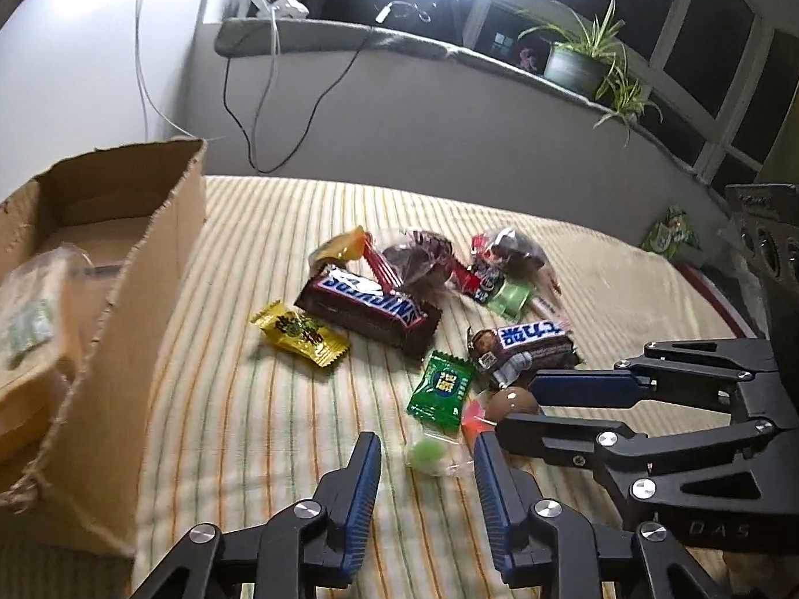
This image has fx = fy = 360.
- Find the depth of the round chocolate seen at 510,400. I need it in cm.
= 16.5
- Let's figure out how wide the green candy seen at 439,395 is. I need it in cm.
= 2.3
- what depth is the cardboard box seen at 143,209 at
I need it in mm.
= 199
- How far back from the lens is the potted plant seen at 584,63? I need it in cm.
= 52.9
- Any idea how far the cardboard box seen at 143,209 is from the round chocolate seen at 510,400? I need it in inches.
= 11.8
